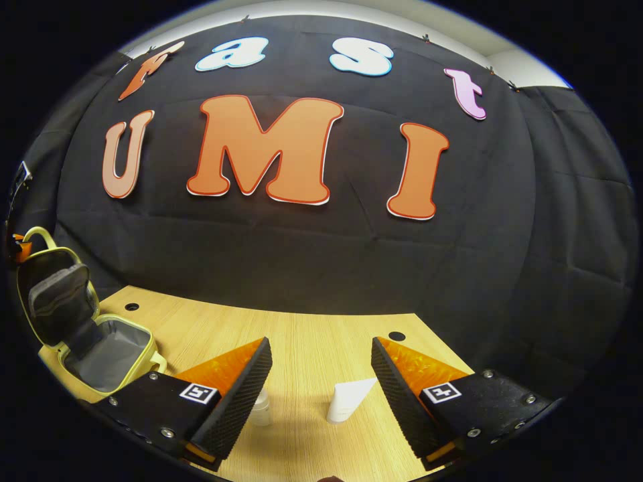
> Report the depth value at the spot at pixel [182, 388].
roughly 0.06 meters
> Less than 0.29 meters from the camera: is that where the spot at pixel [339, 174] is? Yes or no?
no
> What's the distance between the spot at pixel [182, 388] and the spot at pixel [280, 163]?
roughly 0.45 meters
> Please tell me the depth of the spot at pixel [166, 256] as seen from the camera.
roughly 0.49 meters
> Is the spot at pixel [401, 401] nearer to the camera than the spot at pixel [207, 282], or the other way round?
the spot at pixel [401, 401]
